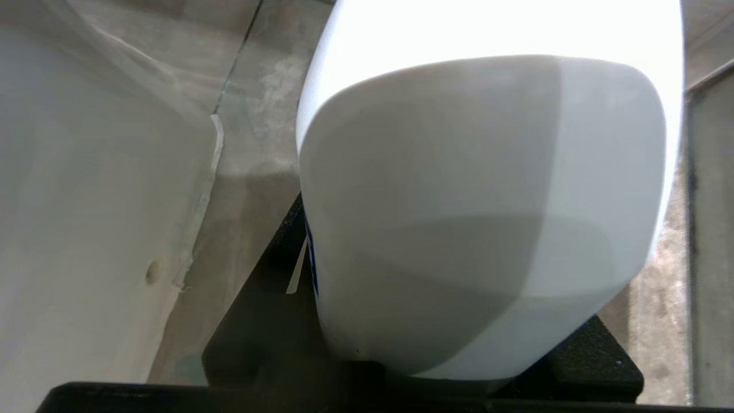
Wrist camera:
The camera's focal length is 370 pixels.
Please compare point (715, 149) and point (675, 388) and say which is nearer to the camera. -> Point (675, 388)
Camera distance of point (713, 244)? -> 29.0 cm
From this vantage point, how far off is point (175, 92)? -> 34.0 cm
How much larger is the depth of point (181, 46) than that of point (187, 359)? -> 7.6 cm
How far does point (703, 180) lie from the point of view of this shot? -> 30.1 cm
How far does point (713, 244) sit from point (703, 180)? -> 5.3 cm
